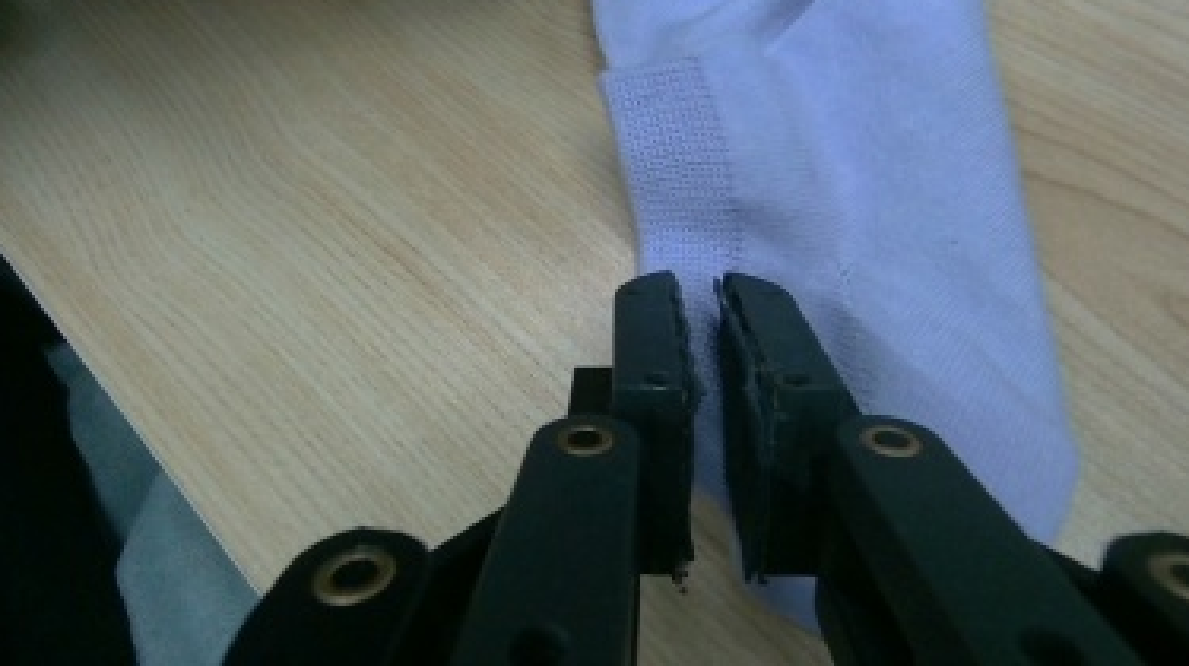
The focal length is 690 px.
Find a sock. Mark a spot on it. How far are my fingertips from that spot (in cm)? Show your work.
Where the fingertips would meet: pixel (693, 325), depth ≈ 11.2 cm
Sock: pixel (806, 106), depth ≈ 10.5 cm
Forward = object depth − fingertip depth = 10.5 − 11.2 = -0.7 cm
Right of the fingertips ≈ 1.7 cm
Down from the fingertips ≈ -3.4 cm
Straight-line distance = √(forward² + right² + down²) = √((-0.7)² + 1.7² + (-3.4)²) = 3.9 cm
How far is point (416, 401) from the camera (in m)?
0.117
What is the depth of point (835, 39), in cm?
11.2
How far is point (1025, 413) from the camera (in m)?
0.088
